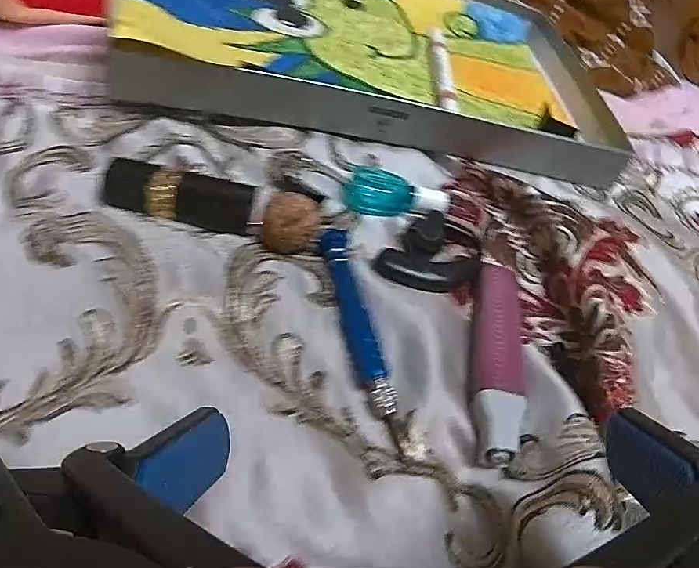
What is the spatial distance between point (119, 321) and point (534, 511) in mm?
175

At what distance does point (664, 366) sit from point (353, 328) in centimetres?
16.3

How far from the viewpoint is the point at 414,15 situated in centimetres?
49.9

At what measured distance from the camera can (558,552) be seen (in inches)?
7.02

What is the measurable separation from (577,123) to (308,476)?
14.72 inches

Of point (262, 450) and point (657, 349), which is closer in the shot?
point (262, 450)

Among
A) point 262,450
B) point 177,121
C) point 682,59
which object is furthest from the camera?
point 682,59

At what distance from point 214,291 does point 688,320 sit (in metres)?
0.26

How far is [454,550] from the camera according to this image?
18.9cm

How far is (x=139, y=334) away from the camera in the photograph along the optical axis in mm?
223

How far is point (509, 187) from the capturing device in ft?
1.13

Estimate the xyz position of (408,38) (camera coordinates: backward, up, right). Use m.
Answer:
(-0.467, 0.208, 0.047)

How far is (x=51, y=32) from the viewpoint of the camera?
357mm

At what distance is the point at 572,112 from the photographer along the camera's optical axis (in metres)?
0.45

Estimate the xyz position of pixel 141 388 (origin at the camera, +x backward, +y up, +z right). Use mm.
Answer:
(-205, -38, -77)

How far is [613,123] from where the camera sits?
404mm

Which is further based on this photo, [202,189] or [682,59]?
[682,59]

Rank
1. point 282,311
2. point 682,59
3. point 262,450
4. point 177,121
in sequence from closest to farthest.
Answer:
point 262,450
point 282,311
point 177,121
point 682,59

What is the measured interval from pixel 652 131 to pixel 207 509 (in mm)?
491

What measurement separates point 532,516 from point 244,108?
26.7 cm

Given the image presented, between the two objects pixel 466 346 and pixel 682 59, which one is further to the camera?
pixel 682 59

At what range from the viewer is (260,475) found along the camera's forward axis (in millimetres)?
195

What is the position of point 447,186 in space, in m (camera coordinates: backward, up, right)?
(-0.347, 0.059, 0.058)
